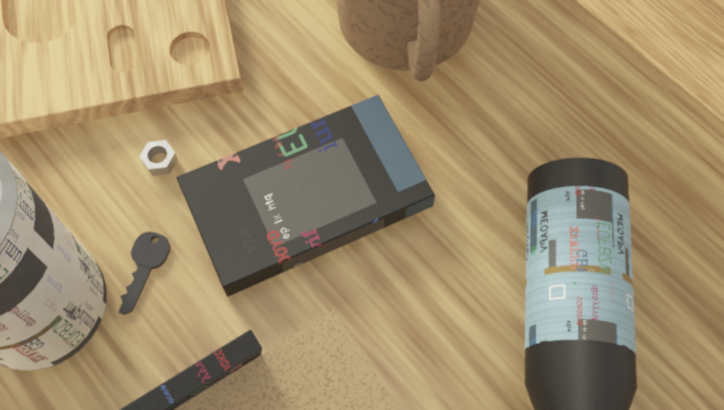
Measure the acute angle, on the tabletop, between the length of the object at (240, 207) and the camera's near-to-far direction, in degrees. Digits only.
65
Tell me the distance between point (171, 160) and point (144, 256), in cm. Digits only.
5.3
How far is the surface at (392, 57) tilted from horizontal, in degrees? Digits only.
87
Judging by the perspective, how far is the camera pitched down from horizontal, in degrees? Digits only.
66
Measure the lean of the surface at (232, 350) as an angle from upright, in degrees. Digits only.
76
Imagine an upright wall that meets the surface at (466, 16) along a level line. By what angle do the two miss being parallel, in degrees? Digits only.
3
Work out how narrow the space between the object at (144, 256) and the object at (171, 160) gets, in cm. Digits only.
3.3
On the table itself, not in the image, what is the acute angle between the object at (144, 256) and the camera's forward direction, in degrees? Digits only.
19
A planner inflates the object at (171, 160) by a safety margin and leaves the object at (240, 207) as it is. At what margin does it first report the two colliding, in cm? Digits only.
1.1
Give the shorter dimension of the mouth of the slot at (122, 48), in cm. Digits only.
1.5
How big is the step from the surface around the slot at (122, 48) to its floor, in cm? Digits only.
0.4
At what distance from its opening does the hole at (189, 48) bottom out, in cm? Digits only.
0.5
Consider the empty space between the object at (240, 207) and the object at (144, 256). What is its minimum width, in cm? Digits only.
1.6
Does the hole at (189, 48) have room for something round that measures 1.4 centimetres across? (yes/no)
Yes
